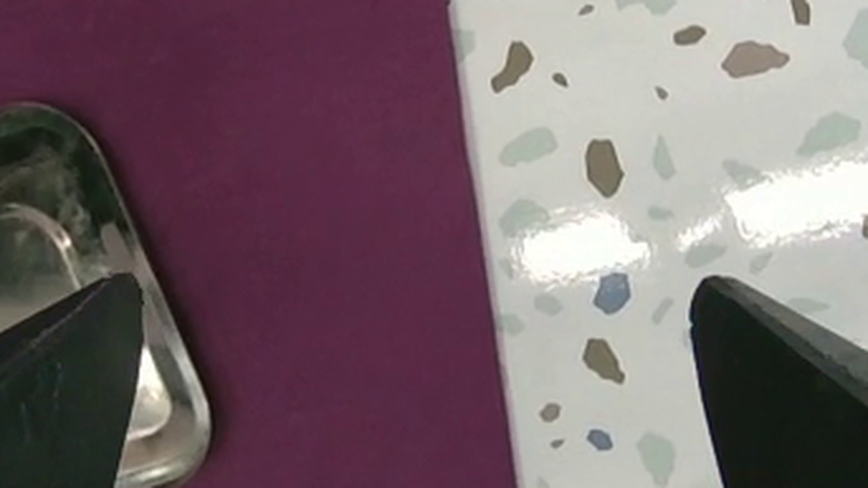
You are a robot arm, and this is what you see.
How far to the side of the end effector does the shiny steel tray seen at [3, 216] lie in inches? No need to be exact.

left: 7

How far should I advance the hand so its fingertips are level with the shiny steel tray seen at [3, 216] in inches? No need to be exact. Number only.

6

